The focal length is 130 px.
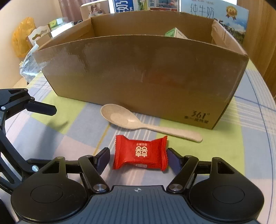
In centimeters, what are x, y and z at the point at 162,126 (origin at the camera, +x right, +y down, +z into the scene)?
(3.7, 1.1, 18.8)

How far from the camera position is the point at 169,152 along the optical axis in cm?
12.7

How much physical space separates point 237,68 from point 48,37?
1.265 metres

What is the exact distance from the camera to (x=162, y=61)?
116 mm

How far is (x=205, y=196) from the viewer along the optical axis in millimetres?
47

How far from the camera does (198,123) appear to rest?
173mm

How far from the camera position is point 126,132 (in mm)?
188

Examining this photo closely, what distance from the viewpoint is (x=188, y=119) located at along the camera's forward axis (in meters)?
0.176

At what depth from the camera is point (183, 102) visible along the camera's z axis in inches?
5.95

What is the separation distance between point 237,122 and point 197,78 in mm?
135

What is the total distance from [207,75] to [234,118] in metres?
0.132

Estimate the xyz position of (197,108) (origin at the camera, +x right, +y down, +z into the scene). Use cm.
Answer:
(7.6, -1.3, 15.1)

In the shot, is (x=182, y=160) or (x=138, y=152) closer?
(x=182, y=160)

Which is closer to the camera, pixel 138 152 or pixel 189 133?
pixel 138 152

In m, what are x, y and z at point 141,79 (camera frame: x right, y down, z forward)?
(0.004, -0.046, 0.146)

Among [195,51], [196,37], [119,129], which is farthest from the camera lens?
[196,37]

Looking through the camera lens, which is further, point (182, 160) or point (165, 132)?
point (165, 132)

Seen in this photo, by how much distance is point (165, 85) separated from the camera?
141 millimetres

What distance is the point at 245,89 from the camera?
8.71 inches

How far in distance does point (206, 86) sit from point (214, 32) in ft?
0.546

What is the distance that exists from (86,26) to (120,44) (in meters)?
0.256

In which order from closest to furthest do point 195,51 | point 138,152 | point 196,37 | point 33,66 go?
point 195,51 → point 138,152 → point 196,37 → point 33,66

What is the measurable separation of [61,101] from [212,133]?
295mm
